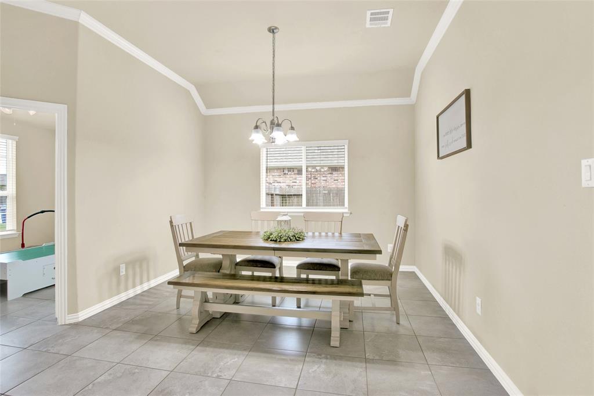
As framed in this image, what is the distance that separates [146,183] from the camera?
11.5 ft

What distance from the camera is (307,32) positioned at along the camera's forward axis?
2.90m

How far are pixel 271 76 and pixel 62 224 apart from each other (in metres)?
3.02

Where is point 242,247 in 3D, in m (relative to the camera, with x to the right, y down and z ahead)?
(-0.49, 0.45, 2.55)

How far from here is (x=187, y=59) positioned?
11.6 ft

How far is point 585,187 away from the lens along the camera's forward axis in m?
1.13

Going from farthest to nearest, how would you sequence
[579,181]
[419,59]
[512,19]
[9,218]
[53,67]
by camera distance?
[9,218]
[419,59]
[53,67]
[512,19]
[579,181]

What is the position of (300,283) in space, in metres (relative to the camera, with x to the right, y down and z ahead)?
(0.03, 0.74, 2.44)

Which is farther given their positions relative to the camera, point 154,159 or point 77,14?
point 154,159

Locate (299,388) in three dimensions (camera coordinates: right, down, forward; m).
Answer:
(0.02, 1.17, 1.73)

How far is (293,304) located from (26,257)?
3.31 m

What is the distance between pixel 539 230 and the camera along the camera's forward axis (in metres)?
1.42

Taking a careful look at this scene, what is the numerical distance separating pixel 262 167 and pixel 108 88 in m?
2.36

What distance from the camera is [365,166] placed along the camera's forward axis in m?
4.39

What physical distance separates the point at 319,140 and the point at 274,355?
324cm

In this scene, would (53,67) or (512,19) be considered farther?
(53,67)

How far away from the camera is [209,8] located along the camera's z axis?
2.54m

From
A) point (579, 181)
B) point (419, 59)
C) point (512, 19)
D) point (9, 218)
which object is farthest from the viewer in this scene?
point (9, 218)

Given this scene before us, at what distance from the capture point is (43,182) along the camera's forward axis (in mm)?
4746

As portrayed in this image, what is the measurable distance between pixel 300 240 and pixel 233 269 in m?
0.82

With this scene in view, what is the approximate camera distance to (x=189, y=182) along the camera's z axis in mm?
4426

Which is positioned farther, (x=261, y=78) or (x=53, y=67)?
(x=261, y=78)

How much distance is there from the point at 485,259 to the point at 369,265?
0.98 meters
